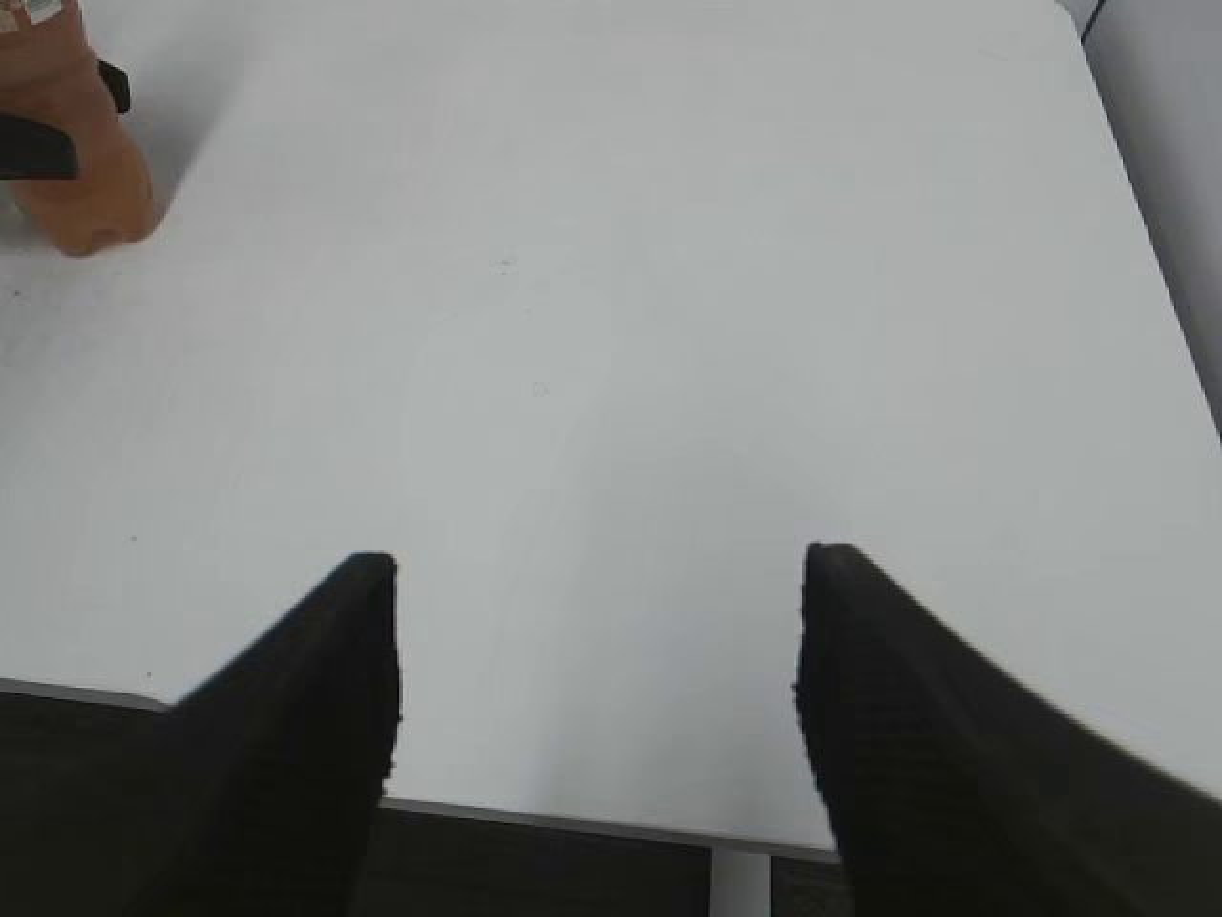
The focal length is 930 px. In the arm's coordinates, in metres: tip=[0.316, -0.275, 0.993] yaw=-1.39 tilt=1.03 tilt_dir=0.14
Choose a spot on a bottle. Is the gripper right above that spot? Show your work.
Bottle: at (52, 86)
Spot straight below the gripper: (554, 910)
Error right in the picture ≈ -0.220 m
Error up in the picture ≈ 0.305 m
Picture right, in the arm's axes = (cos(yaw), sin(yaw)) = (cos(-1.39), sin(-1.39)) = (0.180, -0.984)
Picture up, in the arm's axes = (-sin(yaw), cos(yaw)) = (0.984, 0.180)
Move = error right * picture right + error up * picture up = -0.220 * (0.180, -0.984) + 0.305 * (0.984, 0.180) = (0.261, 0.271) m
Target = tip + move = (0.316, -0.275) + (0.261, 0.271) = (0.577, -0.004) m
Distance to move = sqrt(0.261^2 + 0.271^2) = 0.376 m
Lined up (within 0.02 m)? 0.376 >= 0.02, so no
